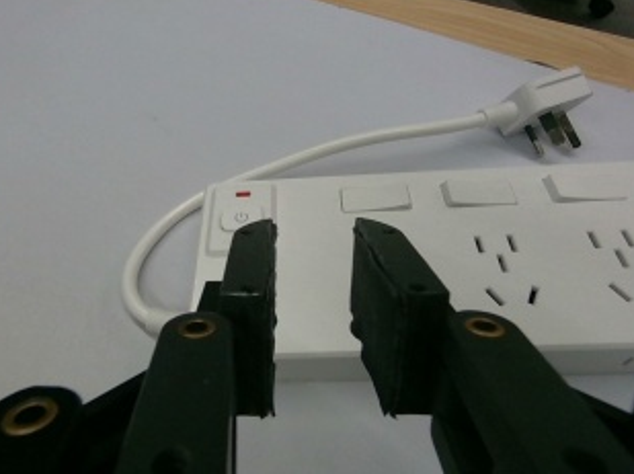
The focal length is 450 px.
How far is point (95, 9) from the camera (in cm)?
38.6
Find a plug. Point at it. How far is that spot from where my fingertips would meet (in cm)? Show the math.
Where the fingertips would meet: pixel (311, 253), depth ≈ 11.2 cm
Plug: pixel (550, 95), depth ≈ 21.6 cm
Forward = object depth - fingertip depth = 21.6 - 11.2 = 10.4 cm
Right of the fingertips ≈ 12.5 cm
Down from the fingertips ≈ -7.1 cm
Total distance = √(forward² + right² + down²) = √(10.4² + 12.5² + (-7.1)²) = 17.7 cm
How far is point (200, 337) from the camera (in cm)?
6.9
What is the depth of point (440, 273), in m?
0.171
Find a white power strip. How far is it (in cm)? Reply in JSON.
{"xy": [563, 247], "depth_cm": 17.3}
